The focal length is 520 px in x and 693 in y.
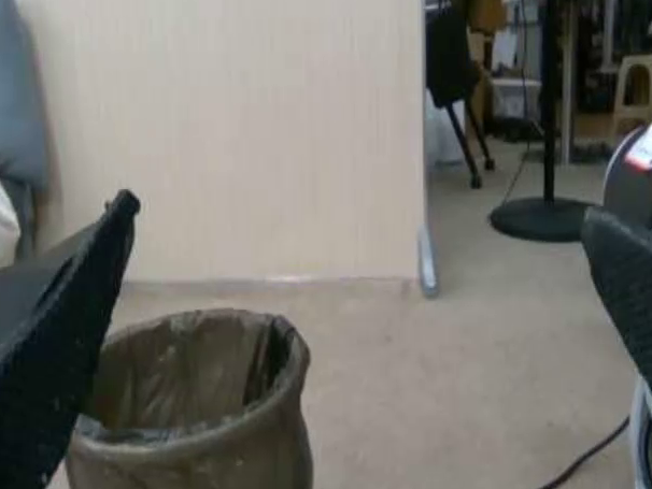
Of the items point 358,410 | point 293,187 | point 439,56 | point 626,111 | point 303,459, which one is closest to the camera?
point 303,459

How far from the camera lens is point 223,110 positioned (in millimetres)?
1471

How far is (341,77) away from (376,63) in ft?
0.32

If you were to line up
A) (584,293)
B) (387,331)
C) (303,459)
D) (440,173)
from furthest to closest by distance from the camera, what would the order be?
(440,173)
(584,293)
(387,331)
(303,459)

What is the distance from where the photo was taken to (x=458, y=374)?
1044mm

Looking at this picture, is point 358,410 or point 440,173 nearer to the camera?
point 358,410

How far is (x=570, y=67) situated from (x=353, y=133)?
6.184 ft

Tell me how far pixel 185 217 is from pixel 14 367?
1.51 m

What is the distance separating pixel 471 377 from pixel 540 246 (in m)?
0.78

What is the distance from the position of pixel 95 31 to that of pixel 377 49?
2.622ft

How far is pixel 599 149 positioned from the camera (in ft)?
9.54

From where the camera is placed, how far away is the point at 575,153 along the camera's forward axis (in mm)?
2859

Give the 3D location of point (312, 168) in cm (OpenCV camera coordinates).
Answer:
(-3.6, -16.2, 147.5)

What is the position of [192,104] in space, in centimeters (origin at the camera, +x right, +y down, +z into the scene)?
(-37.8, -29.8, 147.6)

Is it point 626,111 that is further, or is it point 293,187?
point 626,111

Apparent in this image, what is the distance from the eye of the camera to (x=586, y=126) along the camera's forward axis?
3.54 metres

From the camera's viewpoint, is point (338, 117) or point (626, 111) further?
point (626, 111)

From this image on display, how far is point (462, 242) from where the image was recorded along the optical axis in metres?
1.76

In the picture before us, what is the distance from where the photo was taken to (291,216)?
1505 mm

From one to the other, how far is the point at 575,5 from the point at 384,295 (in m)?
2.13

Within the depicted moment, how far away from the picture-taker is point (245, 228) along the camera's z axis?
152.4 centimetres

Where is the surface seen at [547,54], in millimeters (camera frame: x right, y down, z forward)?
(749, -483, 1754)

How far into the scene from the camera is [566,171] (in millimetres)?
2634
